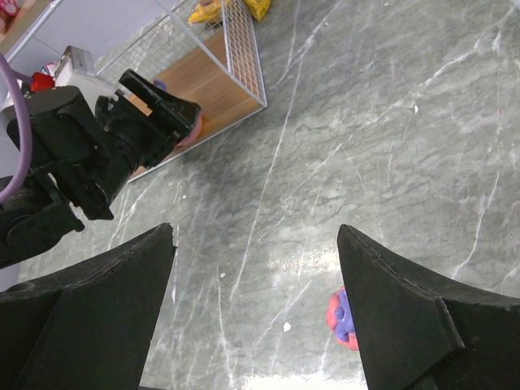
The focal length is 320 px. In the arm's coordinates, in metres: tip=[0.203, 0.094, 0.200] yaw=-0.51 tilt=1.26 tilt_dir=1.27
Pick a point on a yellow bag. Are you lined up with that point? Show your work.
Yellow bag: pixel (258, 14)
Going straight down, the gripper lands at: (374, 268)
Error right in the image ≈ -0.129 m
Error up in the image ≈ 0.385 m
Image right, in the arm's axes = (cos(yaw), sin(yaw)) = (cos(-0.51), sin(-0.51)) = (0.873, -0.488)
Image up, in the arm's axes = (-sin(yaw), cos(yaw)) = (0.488, 0.873)
Move = error right × image right + error up × image up = -0.129 × (0.873, -0.488) + 0.385 × (0.488, 0.873) = (0.075, 0.399) m
New position = tip + move = (0.203, 0.094) + (0.075, 0.399) = (0.278, 0.493) m
Length of the move = √(0.075² + 0.399²) = 0.406 m
Lined up (within 0.02 m)? 0.406 ≥ 0.02, so no
